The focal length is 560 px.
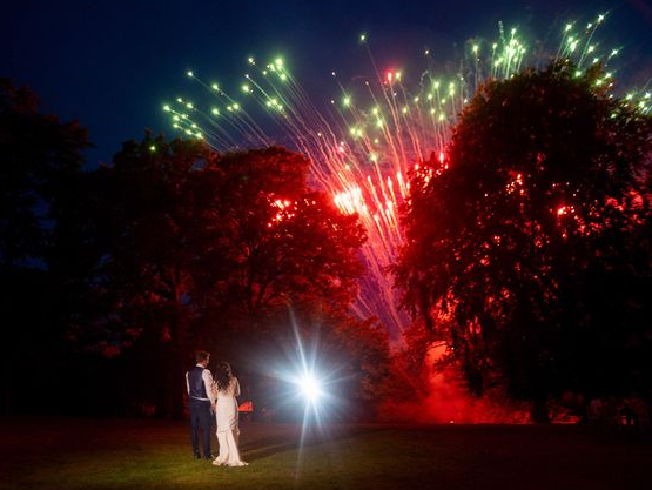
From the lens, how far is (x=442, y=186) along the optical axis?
22.9 m

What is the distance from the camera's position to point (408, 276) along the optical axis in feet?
81.5

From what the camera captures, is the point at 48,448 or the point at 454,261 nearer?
the point at 48,448

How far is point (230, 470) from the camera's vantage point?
10.4 m

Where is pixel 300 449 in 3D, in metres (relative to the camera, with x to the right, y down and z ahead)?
(-0.63, 4.96, 13.41)

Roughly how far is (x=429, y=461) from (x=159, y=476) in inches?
205

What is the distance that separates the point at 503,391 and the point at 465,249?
16.4 m

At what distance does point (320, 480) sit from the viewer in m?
9.20

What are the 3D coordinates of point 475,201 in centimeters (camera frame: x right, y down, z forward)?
(593, -172, 2223)

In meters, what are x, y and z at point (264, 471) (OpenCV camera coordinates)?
(-1.13, 4.18, 10.18)

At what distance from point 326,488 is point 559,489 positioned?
138 inches

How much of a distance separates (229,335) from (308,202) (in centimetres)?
882

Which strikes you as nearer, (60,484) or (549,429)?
(60,484)

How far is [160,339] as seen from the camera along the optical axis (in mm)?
29171

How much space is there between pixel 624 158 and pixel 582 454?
13.3 meters

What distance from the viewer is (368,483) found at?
8.86 metres

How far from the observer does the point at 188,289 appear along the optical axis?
3182 centimetres

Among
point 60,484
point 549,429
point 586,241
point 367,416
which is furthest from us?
point 367,416

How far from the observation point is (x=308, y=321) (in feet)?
87.9

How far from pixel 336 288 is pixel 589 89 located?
16469mm

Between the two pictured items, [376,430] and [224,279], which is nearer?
[376,430]

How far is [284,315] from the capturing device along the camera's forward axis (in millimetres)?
26957

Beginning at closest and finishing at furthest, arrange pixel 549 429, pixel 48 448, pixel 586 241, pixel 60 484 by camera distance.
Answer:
pixel 60 484 < pixel 48 448 < pixel 549 429 < pixel 586 241
